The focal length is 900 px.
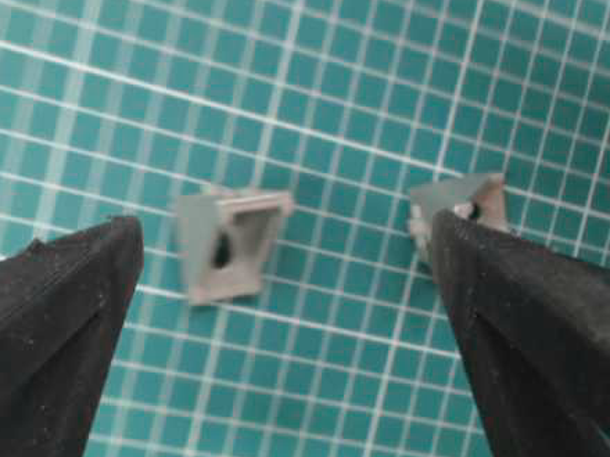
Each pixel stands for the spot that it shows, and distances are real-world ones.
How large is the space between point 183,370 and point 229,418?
1.9 cm

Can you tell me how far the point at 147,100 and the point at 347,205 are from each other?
62mm

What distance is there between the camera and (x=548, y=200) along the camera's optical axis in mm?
267

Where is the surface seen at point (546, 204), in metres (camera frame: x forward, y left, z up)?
(0.267, -0.071, 0.007)

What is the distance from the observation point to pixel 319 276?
9.73 inches

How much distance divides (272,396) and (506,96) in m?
0.107

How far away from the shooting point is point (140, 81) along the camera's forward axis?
22.2cm

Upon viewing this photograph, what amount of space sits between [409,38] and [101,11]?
82mm

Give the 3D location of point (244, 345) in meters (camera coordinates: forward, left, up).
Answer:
(0.243, 0.016, -0.032)

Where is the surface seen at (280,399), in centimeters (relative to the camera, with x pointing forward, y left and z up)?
(24.8, 0.7, -4.7)

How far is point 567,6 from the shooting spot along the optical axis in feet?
0.842

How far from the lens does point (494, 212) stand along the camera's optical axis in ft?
0.838

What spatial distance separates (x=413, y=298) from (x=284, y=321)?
39 mm

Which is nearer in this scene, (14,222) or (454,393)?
(14,222)

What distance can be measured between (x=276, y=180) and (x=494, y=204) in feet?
0.207

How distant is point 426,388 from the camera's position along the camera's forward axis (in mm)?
262

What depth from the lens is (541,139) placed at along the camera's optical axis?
26.2cm

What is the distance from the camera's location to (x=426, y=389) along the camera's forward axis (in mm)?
262

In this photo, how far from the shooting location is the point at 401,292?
0.841 feet
